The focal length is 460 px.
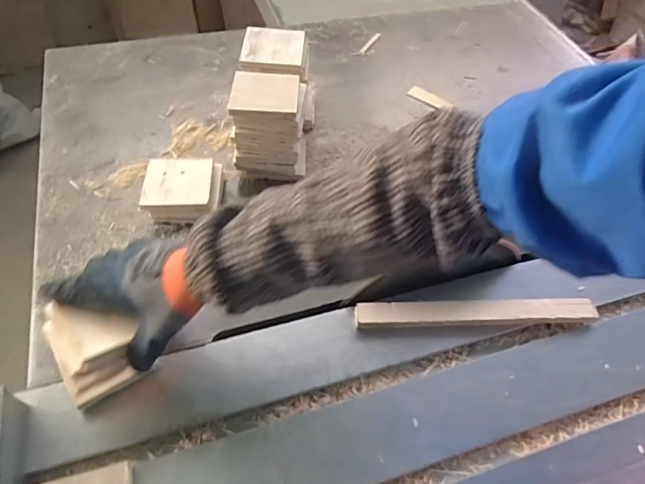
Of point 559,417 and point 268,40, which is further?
point 268,40

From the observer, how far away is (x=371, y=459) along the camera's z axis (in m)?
0.466

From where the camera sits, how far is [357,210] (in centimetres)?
35.9

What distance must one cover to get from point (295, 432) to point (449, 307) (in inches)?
9.18

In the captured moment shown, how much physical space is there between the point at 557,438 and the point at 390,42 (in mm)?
757

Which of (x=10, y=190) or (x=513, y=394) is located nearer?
(x=513, y=394)

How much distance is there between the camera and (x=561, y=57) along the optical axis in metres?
0.941

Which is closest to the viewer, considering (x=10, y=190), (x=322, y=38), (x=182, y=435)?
(x=182, y=435)

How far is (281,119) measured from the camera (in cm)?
59.2

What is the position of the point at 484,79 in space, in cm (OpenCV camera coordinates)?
(31.1, -31.3, 87.8)

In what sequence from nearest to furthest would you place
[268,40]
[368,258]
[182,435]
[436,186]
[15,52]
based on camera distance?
[436,186] < [368,258] < [182,435] < [268,40] < [15,52]

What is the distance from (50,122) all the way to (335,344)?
583 millimetres

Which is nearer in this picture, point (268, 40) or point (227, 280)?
point (227, 280)

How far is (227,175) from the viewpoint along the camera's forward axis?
0.676 m

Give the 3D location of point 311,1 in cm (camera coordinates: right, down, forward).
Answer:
(-2.4, -52.4, 99.0)

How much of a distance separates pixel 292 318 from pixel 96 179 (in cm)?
36.3

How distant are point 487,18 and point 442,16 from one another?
0.105m

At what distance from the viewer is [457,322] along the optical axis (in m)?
0.549

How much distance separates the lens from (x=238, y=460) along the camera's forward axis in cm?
45.5

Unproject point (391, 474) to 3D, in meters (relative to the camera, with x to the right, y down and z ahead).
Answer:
(0.070, 0.235, 0.461)

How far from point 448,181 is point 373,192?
0.189 ft

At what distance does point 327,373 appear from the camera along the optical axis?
0.516 m

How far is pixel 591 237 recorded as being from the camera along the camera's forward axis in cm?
28.4
